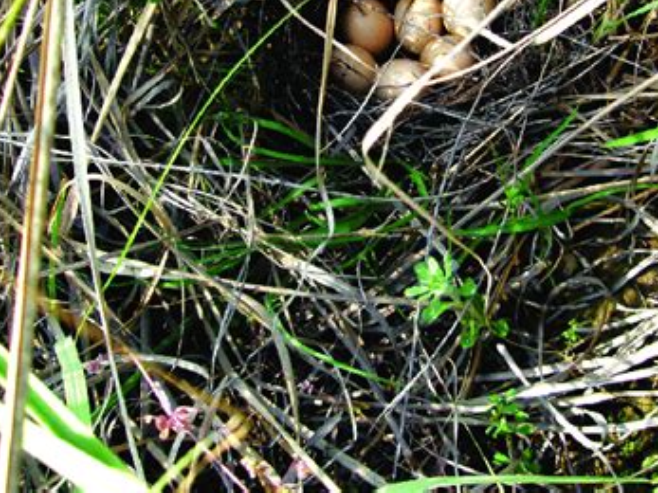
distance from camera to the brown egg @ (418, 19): 834 millimetres
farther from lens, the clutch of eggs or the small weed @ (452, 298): the clutch of eggs
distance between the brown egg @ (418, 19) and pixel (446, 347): 176 millimetres
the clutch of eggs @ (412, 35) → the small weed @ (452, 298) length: 172 millimetres
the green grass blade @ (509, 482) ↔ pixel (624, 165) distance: 157 millimetres
